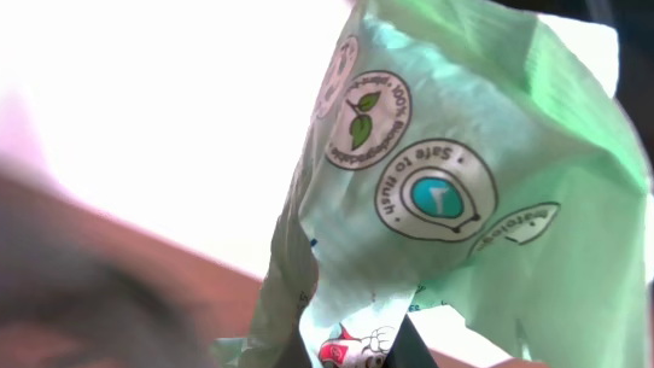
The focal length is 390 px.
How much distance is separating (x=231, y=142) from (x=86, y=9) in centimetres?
17.5

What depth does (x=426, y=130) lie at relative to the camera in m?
0.079

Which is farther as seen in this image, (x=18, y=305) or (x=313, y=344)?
(x=18, y=305)

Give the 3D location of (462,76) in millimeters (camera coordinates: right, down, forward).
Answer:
(28, -22, 79)

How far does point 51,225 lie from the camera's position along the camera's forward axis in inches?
18.04

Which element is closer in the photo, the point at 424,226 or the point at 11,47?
the point at 424,226

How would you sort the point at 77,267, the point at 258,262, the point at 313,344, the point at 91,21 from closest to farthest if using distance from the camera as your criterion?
the point at 313,344 < the point at 91,21 < the point at 77,267 < the point at 258,262

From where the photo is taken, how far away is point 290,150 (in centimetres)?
46.5

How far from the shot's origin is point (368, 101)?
0.275 ft

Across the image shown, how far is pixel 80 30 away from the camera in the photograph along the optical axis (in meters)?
0.345

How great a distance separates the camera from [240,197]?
507 mm

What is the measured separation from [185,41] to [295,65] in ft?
0.333

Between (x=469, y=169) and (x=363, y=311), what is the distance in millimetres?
36

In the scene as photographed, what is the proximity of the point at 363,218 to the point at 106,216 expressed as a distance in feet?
1.659

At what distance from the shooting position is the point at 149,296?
49.7 centimetres

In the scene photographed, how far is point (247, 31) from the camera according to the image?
1.195 feet

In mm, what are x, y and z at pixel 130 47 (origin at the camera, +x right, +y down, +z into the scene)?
(-174, -122, 361)

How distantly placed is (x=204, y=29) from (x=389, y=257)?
0.339 m

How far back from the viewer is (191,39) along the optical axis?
36.2cm

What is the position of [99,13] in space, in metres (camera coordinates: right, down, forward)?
(-0.189, -0.142, 0.338)

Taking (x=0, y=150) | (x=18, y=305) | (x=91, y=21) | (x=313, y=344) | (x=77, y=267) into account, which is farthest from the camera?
(x=77, y=267)

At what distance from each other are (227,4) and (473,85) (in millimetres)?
321

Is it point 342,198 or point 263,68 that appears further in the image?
point 263,68
